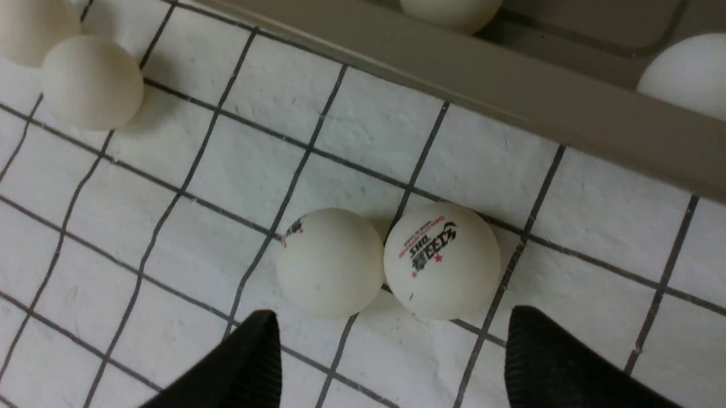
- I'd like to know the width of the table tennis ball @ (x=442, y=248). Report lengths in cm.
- 3.9 cm
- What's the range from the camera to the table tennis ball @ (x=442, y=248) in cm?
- 16.4 cm
